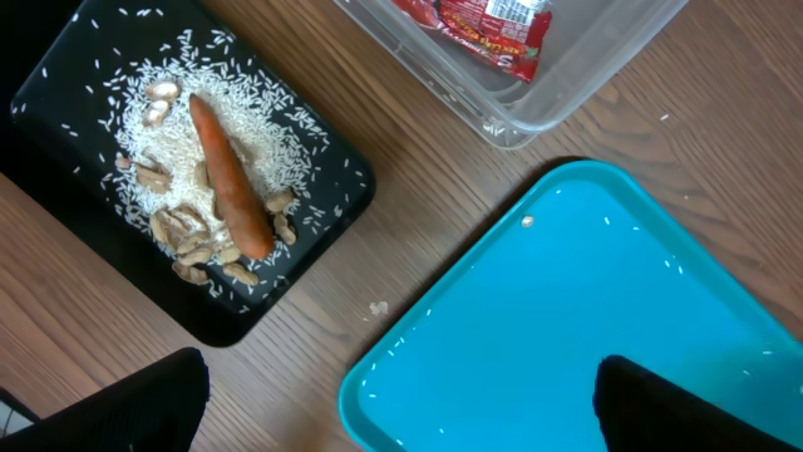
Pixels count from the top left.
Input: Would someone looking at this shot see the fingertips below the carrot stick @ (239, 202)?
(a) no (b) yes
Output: (b)
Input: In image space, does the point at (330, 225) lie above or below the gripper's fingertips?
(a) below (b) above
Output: (b)
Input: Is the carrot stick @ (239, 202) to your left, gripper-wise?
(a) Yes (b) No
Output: (a)
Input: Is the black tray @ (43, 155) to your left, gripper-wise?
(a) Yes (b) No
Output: (a)
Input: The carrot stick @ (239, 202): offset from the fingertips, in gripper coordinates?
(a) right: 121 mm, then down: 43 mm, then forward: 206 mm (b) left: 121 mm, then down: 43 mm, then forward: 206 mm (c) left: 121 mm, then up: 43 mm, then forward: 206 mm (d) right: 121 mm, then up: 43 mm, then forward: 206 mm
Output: (b)
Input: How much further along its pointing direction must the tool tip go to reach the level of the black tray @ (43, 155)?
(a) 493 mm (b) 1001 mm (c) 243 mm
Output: (c)
